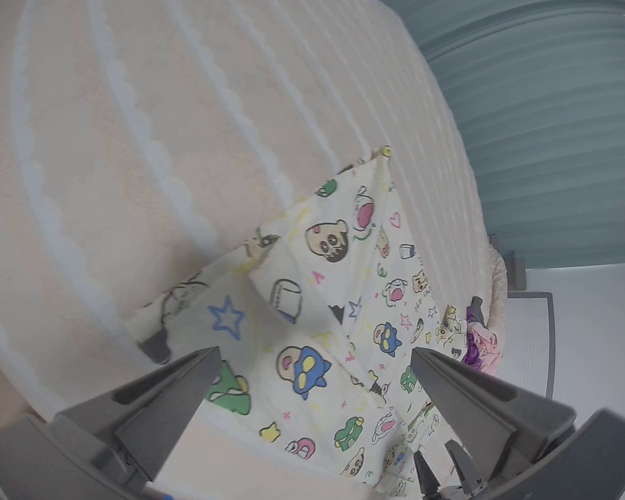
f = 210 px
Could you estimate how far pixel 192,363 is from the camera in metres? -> Looks like 0.070 m.
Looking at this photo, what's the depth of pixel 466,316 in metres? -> I'd estimate 0.566 m.
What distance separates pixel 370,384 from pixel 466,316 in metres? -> Close to 0.583 m.
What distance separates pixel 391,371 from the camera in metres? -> About 0.245 m from the camera.
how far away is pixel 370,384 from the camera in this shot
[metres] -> It's about 0.193 m away.
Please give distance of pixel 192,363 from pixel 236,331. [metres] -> Best guess: 0.055 m.
